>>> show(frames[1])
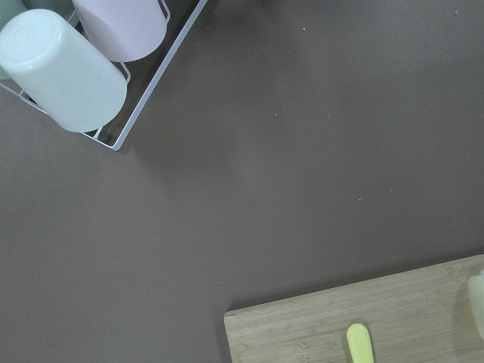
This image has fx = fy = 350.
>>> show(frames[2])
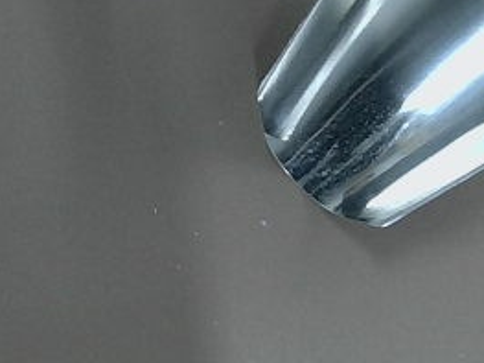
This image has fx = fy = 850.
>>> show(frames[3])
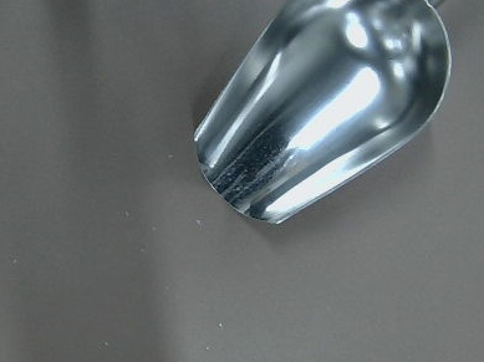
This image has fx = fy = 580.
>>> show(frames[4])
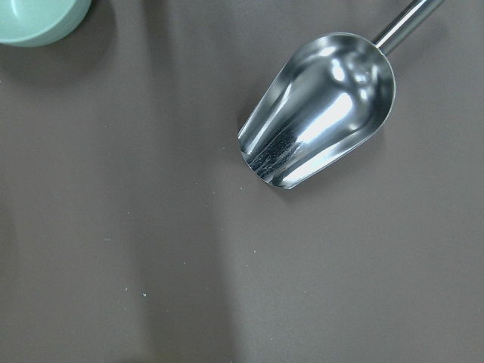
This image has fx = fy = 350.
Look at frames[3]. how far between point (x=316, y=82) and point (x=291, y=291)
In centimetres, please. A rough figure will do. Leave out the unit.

12

